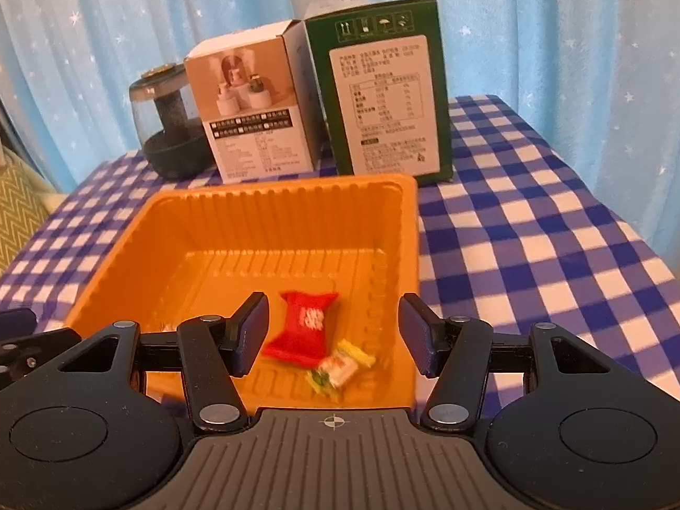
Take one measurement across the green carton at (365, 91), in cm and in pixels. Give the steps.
True size ≈ 12.4 cm
Opposite edges: (321, 96), (446, 82)
Size in the image = √((446 - 321)² + (96 - 82)²) = 126 px
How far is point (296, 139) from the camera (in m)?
0.483
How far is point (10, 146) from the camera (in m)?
1.076
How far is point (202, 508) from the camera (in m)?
0.036
